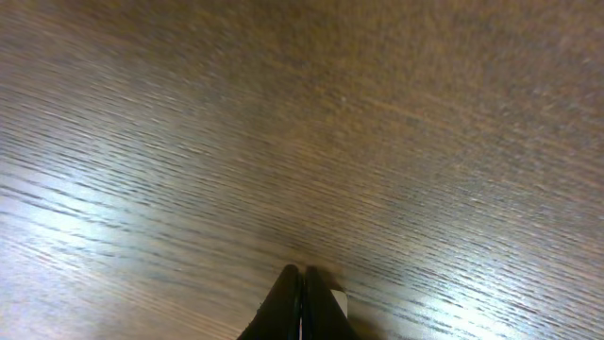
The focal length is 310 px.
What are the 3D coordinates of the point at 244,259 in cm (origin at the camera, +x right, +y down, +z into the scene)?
(-2.4, 3.9, 13.3)

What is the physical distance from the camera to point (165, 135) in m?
0.123

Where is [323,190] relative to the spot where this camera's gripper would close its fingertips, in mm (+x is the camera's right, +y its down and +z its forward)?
(10, -27, 26)

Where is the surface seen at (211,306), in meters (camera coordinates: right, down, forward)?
(-0.041, 0.064, 0.142)

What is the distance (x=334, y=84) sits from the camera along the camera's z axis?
4.31 inches

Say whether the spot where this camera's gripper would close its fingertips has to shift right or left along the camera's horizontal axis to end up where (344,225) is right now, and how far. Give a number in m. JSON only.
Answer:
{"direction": "right", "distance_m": 0.019}

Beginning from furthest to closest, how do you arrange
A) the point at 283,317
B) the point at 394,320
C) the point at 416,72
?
the point at 394,320 > the point at 416,72 > the point at 283,317

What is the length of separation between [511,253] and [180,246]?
13.6cm

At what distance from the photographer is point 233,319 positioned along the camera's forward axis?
14.3cm

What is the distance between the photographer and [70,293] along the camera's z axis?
15.2 centimetres

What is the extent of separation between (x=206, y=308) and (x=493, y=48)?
156mm

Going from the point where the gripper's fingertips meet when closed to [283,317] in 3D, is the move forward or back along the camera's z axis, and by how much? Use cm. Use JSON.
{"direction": "back", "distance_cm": 3.3}

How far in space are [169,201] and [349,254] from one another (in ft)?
0.260

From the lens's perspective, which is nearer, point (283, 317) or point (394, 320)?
point (283, 317)

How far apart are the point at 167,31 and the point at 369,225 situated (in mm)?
106

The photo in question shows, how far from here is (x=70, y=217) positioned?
5.50 inches

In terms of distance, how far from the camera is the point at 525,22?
0.097m

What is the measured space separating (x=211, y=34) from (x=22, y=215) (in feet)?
0.414

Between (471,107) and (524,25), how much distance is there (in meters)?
0.029

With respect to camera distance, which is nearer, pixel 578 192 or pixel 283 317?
pixel 283 317

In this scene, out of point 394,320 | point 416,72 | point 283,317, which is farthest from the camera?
point 394,320

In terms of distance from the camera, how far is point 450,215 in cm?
11.6

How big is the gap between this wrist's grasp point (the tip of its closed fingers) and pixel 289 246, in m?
0.034

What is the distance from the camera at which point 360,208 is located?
120 millimetres

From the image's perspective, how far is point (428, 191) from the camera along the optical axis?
4.52 inches

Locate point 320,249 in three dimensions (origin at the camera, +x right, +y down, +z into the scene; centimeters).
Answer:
(0.9, 3.3, 12.7)
